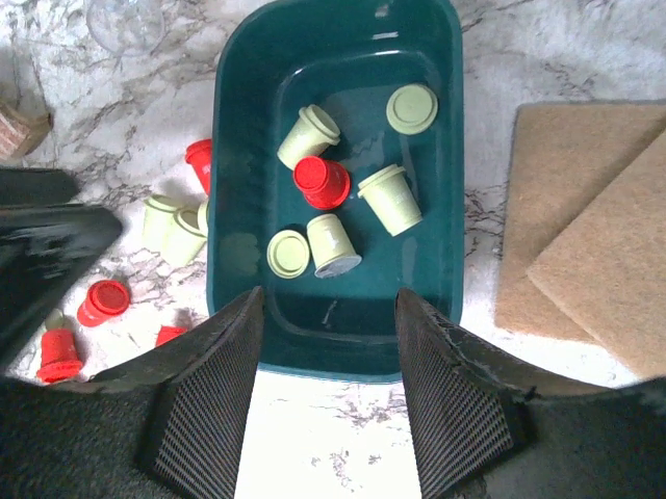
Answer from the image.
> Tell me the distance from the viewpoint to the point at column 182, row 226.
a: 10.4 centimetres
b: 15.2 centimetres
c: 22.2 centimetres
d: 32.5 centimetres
d
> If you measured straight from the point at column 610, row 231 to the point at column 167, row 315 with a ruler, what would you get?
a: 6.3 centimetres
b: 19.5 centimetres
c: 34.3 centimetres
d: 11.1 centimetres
c
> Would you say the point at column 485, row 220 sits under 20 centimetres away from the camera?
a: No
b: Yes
a
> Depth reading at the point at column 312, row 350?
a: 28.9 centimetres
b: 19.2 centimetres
a
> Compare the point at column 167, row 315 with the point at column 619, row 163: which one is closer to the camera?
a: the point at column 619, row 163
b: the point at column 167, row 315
a
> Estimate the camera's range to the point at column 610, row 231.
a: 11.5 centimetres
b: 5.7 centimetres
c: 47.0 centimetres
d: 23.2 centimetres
d
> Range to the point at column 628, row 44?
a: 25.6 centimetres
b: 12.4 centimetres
a
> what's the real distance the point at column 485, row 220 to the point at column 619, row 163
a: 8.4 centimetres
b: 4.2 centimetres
a
